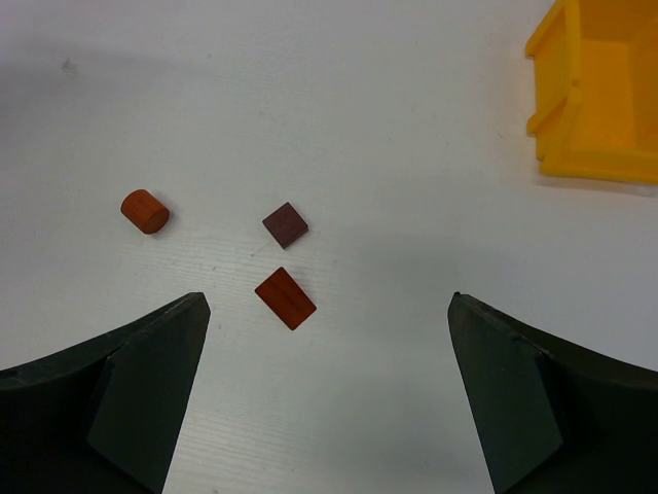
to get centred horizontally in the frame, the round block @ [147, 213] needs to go right.
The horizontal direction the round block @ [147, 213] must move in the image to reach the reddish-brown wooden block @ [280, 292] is right.
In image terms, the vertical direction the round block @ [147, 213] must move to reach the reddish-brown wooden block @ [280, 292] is down.
